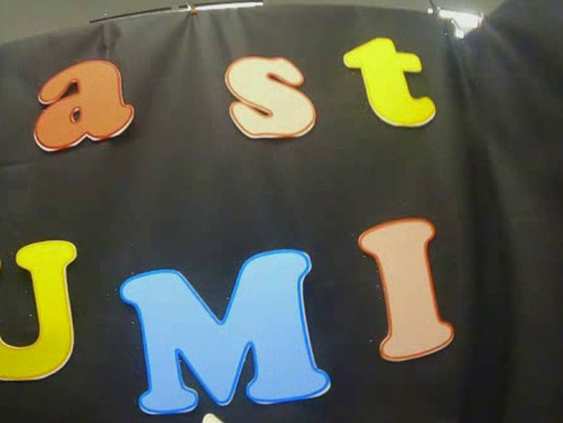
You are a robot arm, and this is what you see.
**Question:** Is distance camera to the spot at pixel 3,22 smaller than 1000 millimetres? Return JSON.
**Answer:** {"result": false}

**Question:** which one closer to camera, the spot at pixel 370,378 or the spot at pixel 86,54? Return JSON.
**Answer:** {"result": "spot at pixel 370,378"}

**Question:** Do you think the spot at pixel 346,180 or the spot at pixel 278,410 is closer to the camera? Return JSON.
**Answer:** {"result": "spot at pixel 278,410"}

**Question:** From this vantage point, how far off is the spot at pixel 230,235? Use millimetres. Return JSON.
**Answer:** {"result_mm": 763}

**Question:** Range to the spot at pixel 142,180? Use millimetres. Return JSON.
**Answer:** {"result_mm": 776}

**Question:** Estimate, in the real 3D scene, the distance from the spot at pixel 3,22 to the spot at pixel 370,378. Use millimetres. Return JSON.
**Answer:** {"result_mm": 3369}

